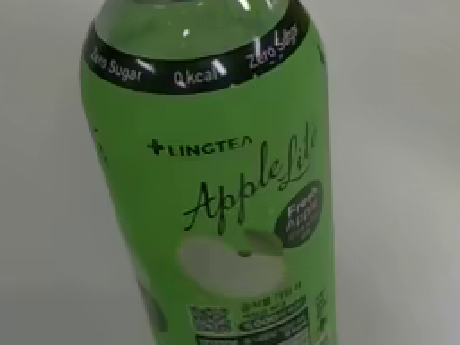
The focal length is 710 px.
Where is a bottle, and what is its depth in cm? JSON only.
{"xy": [219, 156], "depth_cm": 16.0}
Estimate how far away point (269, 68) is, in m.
0.16
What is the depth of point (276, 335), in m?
0.20
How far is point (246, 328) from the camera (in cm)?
19.8
